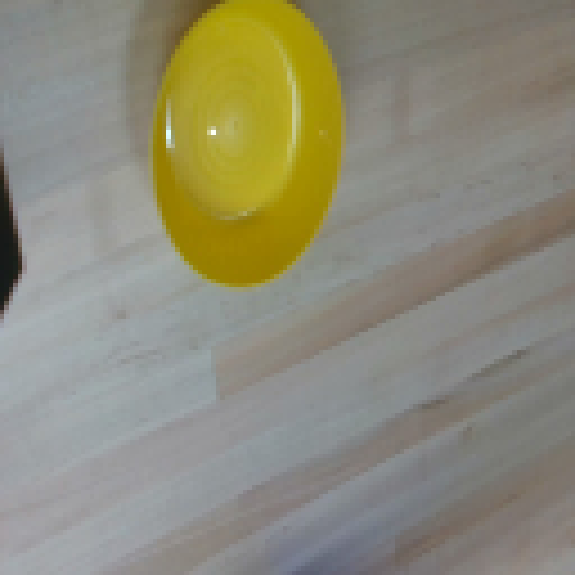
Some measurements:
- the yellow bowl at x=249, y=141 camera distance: 358 millimeters
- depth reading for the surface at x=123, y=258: 355 millimeters
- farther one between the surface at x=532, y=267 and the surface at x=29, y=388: the surface at x=532, y=267
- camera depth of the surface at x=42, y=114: 314 millimeters
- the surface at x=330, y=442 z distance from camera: 464 millimeters
